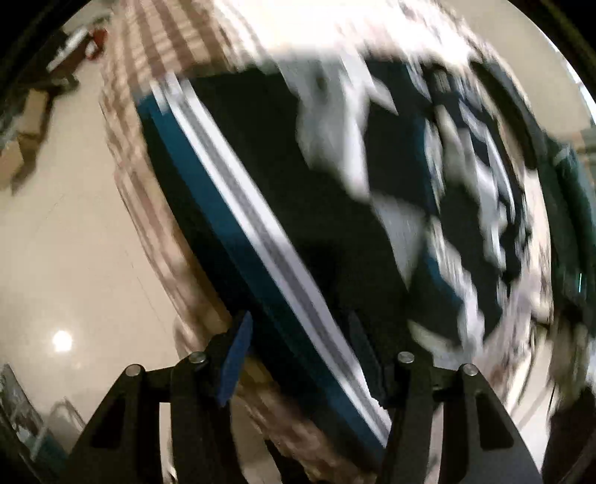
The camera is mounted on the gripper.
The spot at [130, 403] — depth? 0.048 m
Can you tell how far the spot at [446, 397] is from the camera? 0.062 m
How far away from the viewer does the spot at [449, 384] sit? 0.063 m
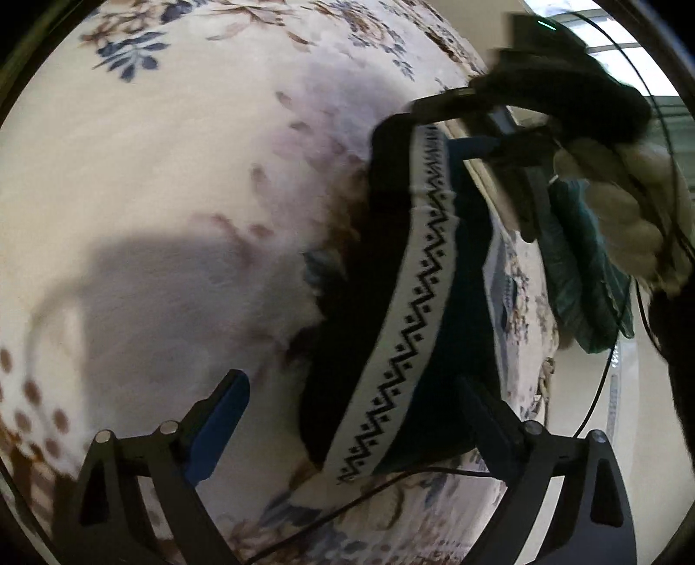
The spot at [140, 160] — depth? 0.088 m
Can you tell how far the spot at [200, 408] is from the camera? 0.077 m
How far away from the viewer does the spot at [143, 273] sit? 0.094 m
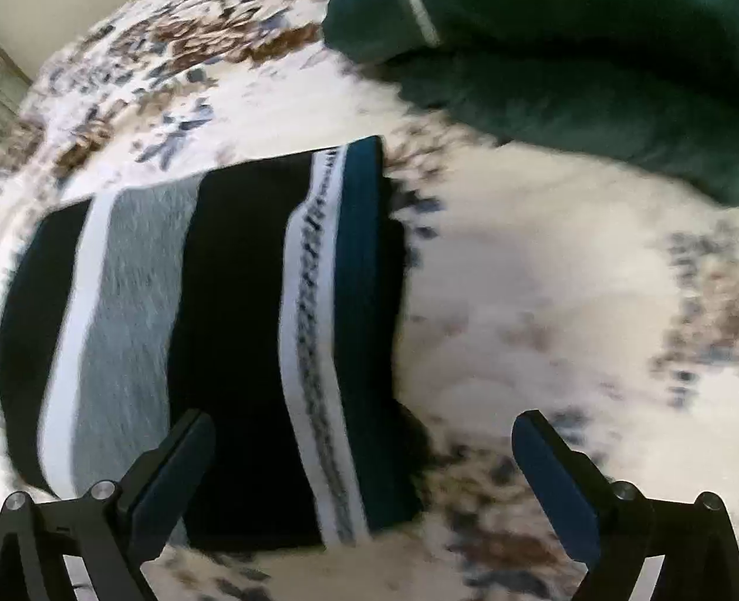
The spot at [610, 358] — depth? 0.139 m
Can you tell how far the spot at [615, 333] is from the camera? 0.142 m
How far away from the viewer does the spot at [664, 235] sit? 0.152 m
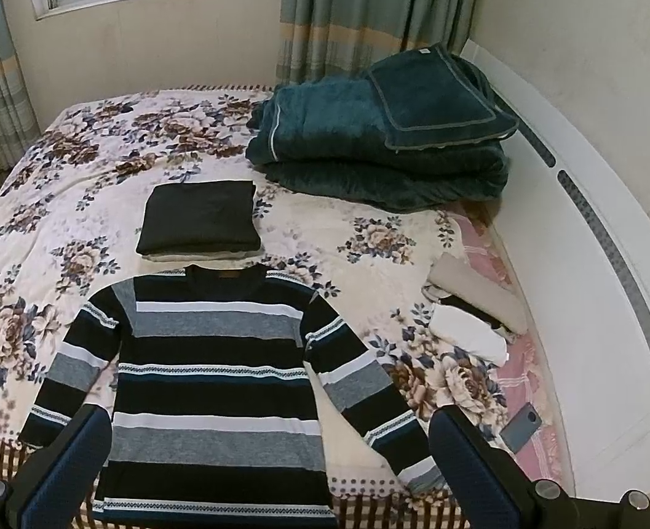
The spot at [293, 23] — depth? 1.446 m
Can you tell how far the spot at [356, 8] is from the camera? 1.414 m
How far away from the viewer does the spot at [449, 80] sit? 1.072 m
